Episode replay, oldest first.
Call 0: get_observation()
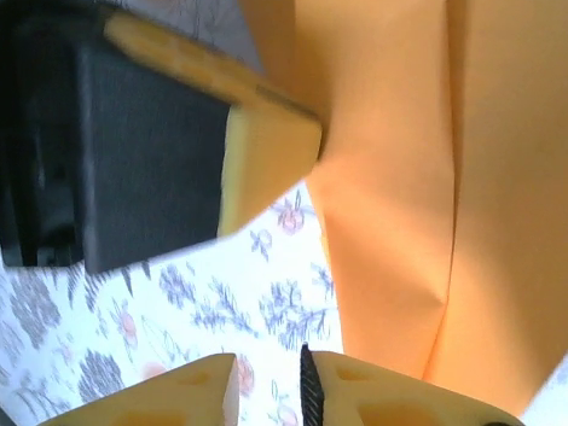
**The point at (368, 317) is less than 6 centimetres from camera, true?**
No

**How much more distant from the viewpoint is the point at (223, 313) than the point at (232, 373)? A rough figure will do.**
10 centimetres

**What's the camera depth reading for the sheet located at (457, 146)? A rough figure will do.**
12 centimetres

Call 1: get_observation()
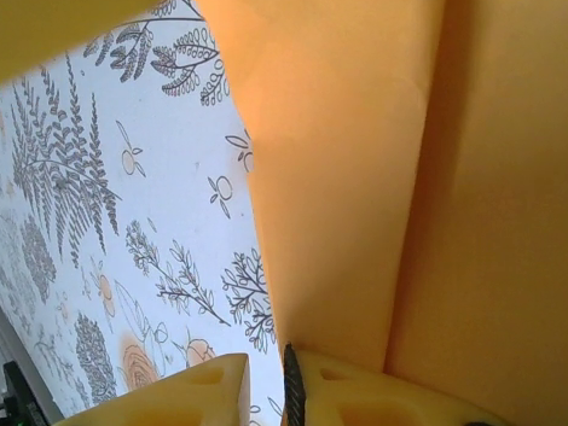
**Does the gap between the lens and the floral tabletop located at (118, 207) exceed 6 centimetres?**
Yes

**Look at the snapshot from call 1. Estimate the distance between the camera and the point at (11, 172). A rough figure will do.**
28 centimetres

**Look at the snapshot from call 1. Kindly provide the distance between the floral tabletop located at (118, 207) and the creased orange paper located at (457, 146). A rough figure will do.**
13 centimetres

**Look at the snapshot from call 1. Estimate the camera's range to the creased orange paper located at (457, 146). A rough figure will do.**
6 centimetres

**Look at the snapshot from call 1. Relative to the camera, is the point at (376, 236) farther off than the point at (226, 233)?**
No

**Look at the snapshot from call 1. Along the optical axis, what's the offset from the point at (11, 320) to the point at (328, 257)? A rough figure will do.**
-32 centimetres

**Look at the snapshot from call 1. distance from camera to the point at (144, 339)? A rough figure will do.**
17 centimetres

